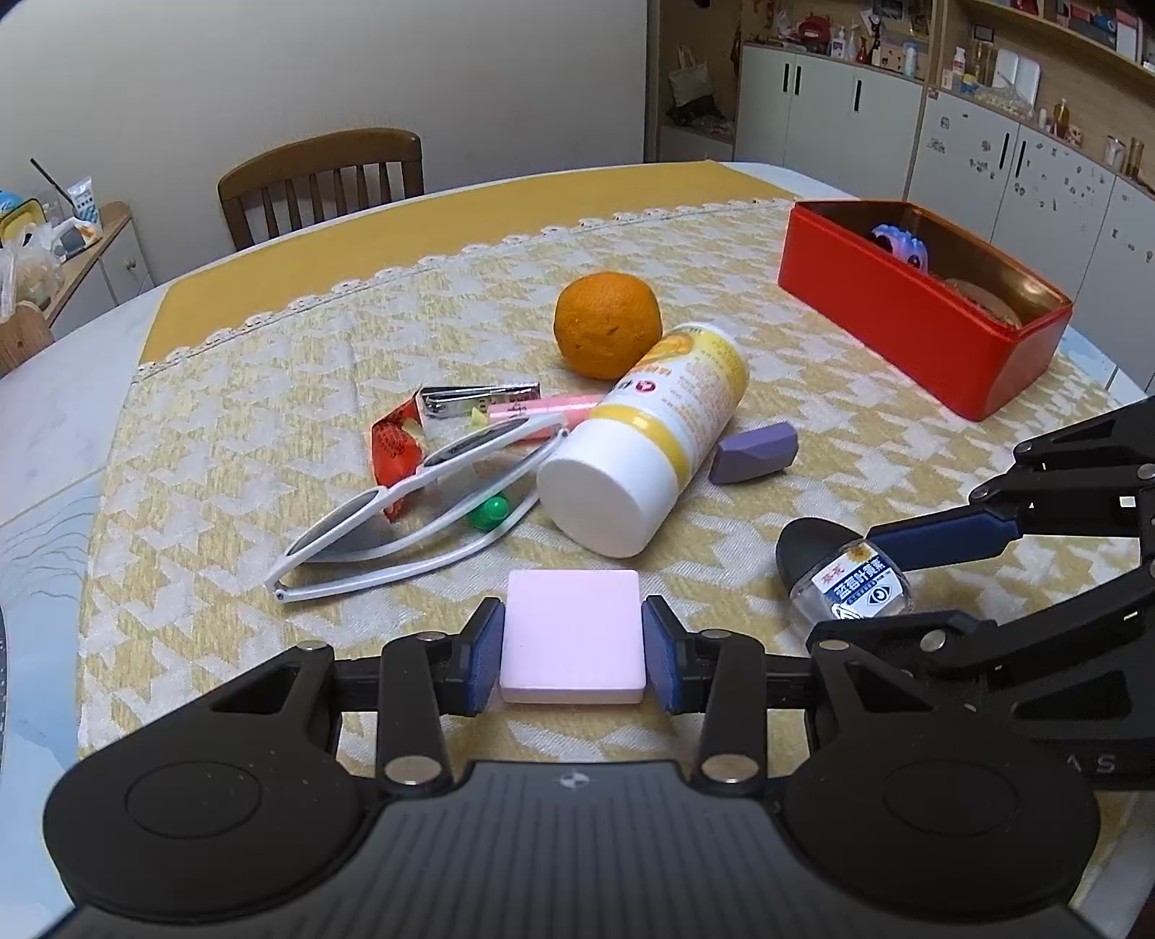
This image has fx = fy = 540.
Q: Identify the blue-white label and give its position relative to the camera as x, y, z in millimetres, using the axes x right, y down, z forward.
A: (89, 32, 151)
Q: Hey, could you tell me where the white bottle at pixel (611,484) sits relative to the gripper camera? Give me x, y, z in millimetres, with the axes defined as x right, y down, z forward.
A: (12, 1, 168)
